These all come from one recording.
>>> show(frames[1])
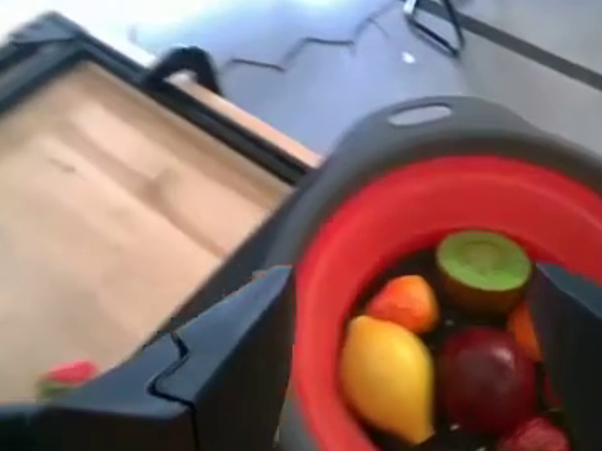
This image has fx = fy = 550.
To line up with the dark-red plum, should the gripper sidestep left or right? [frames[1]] right
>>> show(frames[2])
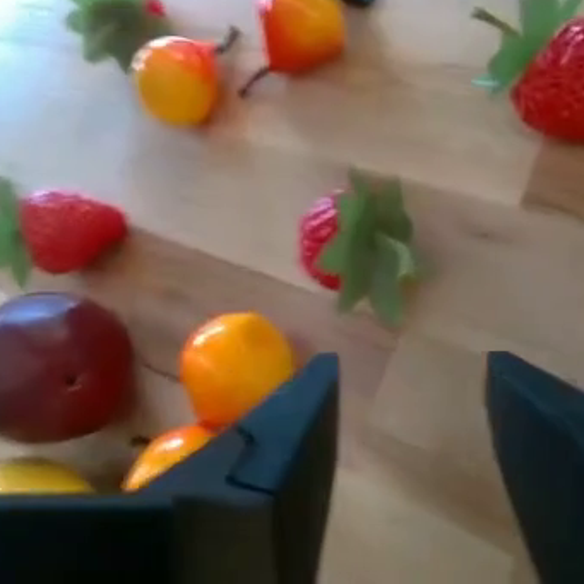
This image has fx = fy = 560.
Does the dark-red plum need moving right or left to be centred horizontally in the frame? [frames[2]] right
